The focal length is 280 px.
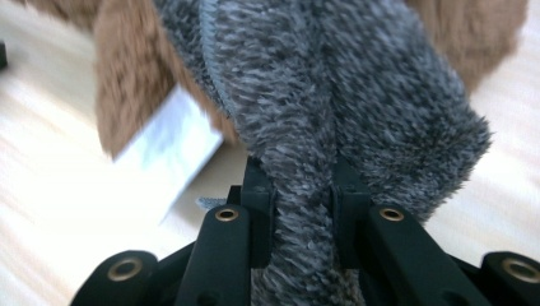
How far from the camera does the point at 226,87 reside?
0.08 metres

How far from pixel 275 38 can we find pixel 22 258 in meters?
0.22

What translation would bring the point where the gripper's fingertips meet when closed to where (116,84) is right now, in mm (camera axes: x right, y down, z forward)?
(-82, -39, 20)

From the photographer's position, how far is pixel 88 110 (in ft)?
0.69

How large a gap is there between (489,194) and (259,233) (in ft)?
0.55

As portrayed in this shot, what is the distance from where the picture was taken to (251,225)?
73 millimetres

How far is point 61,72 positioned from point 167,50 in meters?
0.15

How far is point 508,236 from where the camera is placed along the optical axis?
0.533ft

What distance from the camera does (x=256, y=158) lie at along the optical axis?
9.2 cm

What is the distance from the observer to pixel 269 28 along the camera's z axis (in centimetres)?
7.5

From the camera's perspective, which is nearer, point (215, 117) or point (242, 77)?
point (242, 77)

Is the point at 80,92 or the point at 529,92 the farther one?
the point at 80,92

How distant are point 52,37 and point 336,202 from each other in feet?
0.92

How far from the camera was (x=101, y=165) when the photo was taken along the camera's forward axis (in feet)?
0.64

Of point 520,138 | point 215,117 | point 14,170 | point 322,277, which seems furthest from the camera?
point 14,170

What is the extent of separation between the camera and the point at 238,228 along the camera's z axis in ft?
0.22

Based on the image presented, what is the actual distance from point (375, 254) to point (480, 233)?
14.3 centimetres

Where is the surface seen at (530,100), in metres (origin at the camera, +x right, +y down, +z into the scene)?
(0.176, -0.035, 0.185)

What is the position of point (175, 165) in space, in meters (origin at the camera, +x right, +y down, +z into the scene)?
(-0.050, 0.007, 0.145)

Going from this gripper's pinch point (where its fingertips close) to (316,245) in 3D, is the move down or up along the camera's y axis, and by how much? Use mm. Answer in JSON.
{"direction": "down", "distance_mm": 19}

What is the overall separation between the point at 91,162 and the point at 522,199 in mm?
284

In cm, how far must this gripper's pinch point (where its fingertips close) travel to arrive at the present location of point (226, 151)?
8.8

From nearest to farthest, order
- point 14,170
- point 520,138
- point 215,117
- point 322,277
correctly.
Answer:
point 322,277 → point 215,117 → point 520,138 → point 14,170

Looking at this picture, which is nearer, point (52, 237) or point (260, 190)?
point (260, 190)

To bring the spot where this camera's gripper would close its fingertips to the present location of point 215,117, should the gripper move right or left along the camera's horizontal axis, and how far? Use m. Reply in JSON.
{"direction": "left", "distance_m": 0.032}

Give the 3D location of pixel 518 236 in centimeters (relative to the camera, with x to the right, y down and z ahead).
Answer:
(14.7, 4.9, 16.2)

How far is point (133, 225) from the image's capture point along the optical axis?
181 millimetres
